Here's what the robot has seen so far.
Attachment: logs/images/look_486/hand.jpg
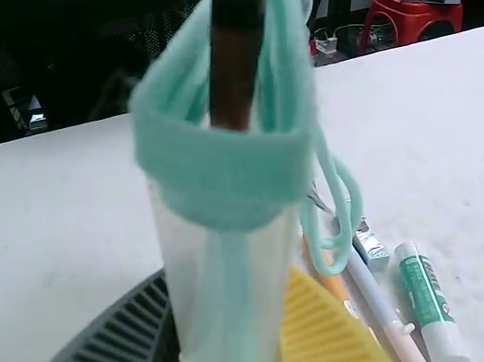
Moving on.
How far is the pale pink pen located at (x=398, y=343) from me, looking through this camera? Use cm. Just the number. 24.8
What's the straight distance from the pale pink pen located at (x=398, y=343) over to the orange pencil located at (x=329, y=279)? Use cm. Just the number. 5.4
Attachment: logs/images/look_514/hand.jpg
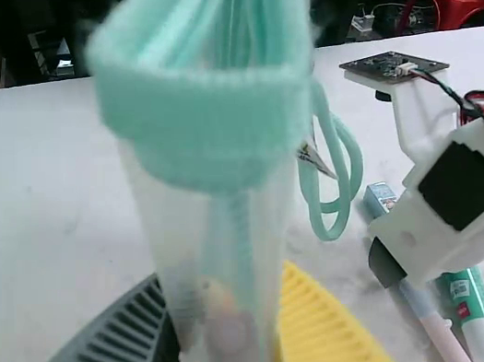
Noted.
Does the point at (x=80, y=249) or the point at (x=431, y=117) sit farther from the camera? point at (x=80, y=249)
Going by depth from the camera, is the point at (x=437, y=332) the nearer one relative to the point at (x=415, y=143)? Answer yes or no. No.
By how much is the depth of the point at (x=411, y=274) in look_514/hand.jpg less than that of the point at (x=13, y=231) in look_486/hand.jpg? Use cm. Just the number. 12.6
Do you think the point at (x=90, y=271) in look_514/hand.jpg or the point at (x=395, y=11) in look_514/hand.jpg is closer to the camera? point at (x=90, y=271) in look_514/hand.jpg
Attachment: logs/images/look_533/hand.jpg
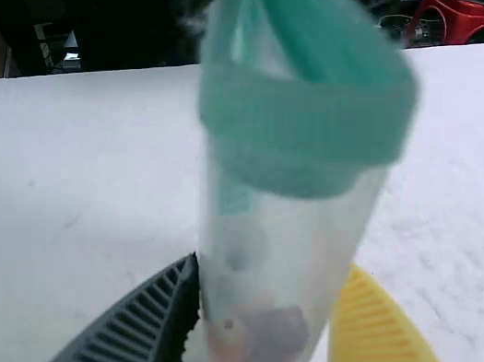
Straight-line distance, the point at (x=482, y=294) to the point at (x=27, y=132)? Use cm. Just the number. 37.7
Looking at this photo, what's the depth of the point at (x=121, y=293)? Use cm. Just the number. 25.8
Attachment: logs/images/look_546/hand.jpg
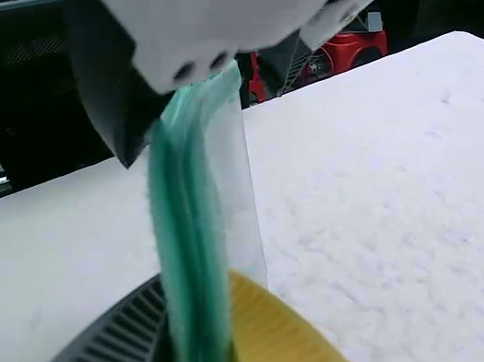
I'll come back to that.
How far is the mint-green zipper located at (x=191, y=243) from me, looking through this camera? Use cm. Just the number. 11.6
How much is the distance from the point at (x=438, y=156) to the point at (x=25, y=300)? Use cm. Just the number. 42.5
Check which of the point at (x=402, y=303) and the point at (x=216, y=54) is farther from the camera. point at (x=402, y=303)
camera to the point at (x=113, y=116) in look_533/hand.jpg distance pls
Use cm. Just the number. 39.1
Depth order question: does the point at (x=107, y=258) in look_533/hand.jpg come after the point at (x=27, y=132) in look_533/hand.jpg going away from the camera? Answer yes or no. No.
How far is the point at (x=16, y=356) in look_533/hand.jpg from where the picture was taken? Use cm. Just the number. 22.6
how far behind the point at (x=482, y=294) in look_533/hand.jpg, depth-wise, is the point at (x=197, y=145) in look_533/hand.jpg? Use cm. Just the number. 9.3
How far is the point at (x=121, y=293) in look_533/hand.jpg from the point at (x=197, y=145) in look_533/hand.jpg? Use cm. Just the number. 15.5
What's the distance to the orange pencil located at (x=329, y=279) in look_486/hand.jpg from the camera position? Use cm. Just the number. 27.6
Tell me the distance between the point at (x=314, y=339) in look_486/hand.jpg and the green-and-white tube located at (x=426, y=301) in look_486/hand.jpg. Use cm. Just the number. 18.5
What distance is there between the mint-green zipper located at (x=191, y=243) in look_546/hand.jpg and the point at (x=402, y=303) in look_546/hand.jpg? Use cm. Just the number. 24.5
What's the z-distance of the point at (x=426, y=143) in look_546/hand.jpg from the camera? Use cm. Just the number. 47.0
